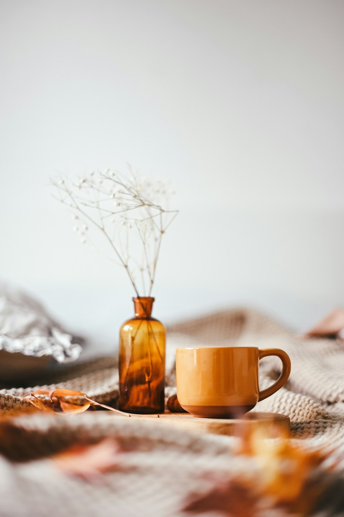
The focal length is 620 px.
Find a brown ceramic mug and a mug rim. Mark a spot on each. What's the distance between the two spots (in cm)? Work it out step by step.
Brown ceramic mug: pixel (223, 379), depth ~ 61.4 cm
Mug rim: pixel (215, 347), depth ~ 62.4 cm
Offset in the image plane ~ 3.2 cm
Depth offset = 62.4 - 61.4 = 1.0 cm
Total distance = sqrt(offset in the image plane**2 + depth offset**2) = sqrt(3.2**2 + 1.0**2) = 3.4 cm
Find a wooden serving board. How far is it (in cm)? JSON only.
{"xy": [222, 423], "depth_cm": 58.7}
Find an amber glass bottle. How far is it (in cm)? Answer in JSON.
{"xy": [142, 361], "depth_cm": 70.0}
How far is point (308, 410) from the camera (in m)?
0.690
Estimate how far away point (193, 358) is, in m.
0.630
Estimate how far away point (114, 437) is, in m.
0.527
